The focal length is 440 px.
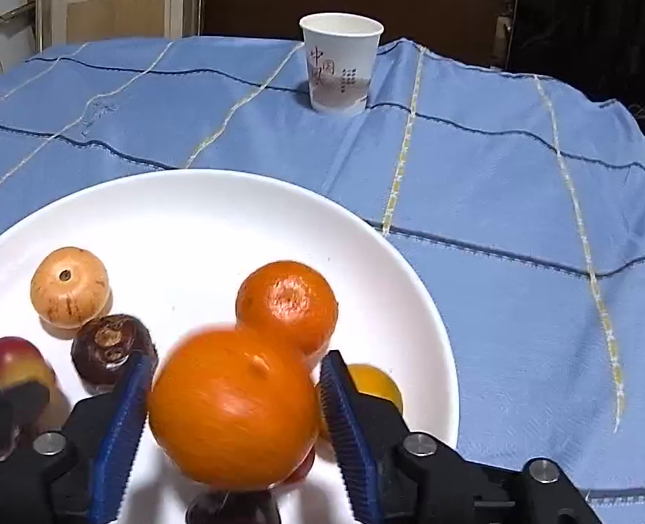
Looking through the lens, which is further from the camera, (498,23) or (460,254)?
(498,23)

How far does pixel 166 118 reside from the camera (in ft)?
1.193

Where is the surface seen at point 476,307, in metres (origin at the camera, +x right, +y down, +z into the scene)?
(0.091, 0.026, 0.244)

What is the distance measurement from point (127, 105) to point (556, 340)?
416mm

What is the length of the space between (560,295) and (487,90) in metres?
0.287

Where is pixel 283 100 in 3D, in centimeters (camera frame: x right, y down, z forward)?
(-3.3, -15.5, 39.8)

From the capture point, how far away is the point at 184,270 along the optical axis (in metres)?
0.232

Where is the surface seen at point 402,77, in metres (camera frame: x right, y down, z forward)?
(0.093, -0.195, 0.436)

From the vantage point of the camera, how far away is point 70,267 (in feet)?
0.620

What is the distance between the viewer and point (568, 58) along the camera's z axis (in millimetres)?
917

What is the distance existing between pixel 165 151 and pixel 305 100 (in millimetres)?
148

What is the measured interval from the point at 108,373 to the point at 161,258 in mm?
85

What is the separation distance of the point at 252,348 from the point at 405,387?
9.7cm

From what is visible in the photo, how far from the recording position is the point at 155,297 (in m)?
0.220

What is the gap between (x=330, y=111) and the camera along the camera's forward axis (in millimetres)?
379

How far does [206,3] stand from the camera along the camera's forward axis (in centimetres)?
107.6

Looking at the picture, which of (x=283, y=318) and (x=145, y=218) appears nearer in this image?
(x=283, y=318)

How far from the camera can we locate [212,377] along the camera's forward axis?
0.099 meters

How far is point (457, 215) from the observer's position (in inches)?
11.73

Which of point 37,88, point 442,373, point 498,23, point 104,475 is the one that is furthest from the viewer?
point 498,23

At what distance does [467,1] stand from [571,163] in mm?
853

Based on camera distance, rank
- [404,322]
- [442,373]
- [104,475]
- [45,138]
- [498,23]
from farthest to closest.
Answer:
[498,23] > [45,138] > [404,322] > [442,373] > [104,475]

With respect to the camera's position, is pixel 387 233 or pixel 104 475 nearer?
pixel 104 475
